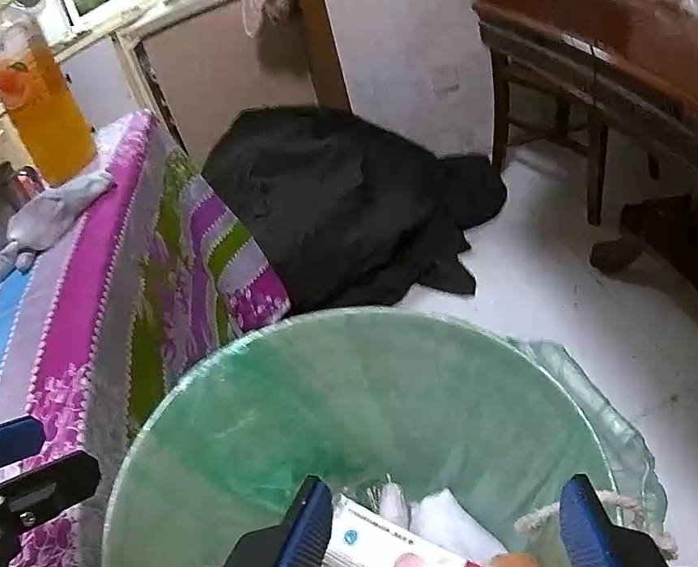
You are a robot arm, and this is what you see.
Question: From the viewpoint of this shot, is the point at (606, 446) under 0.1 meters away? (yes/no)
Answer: No.

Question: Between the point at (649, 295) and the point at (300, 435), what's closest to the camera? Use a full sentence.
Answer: Of the point at (649, 295) and the point at (300, 435), the one in front from the camera's view is the point at (300, 435).

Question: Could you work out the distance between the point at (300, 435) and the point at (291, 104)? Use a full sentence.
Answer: The 3D distance between the point at (300, 435) and the point at (291, 104) comes to 1.588 meters.

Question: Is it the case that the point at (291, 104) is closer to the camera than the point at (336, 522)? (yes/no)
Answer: No.

